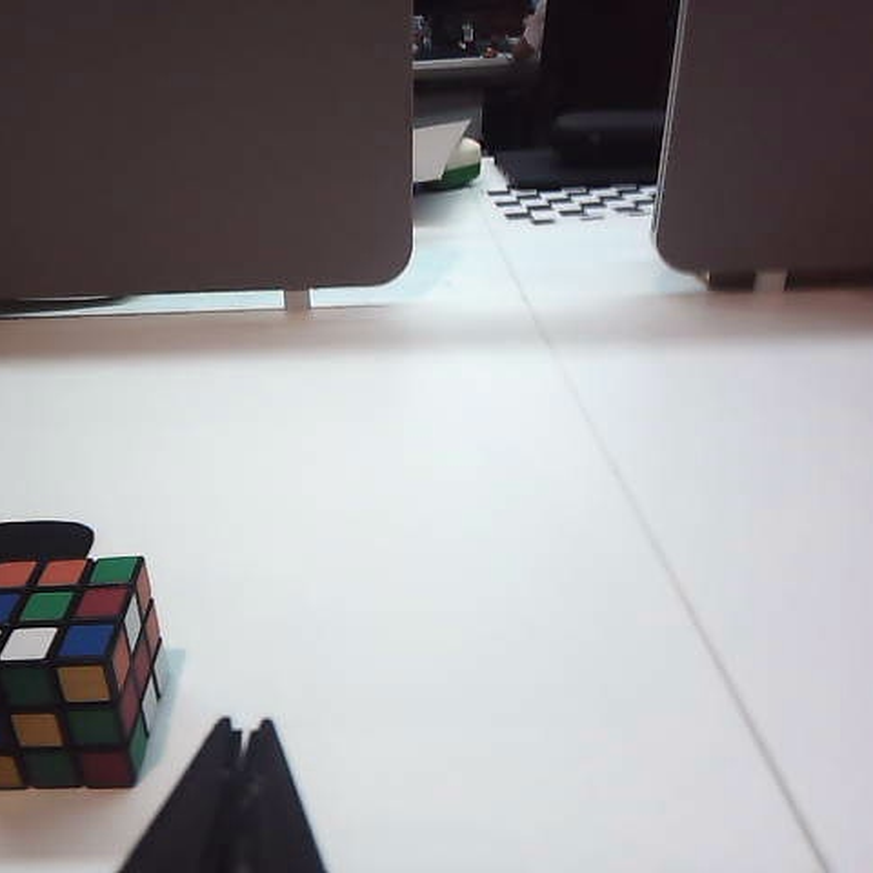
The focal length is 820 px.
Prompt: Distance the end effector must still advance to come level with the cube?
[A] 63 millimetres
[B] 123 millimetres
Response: B

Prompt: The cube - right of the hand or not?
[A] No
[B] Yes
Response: A

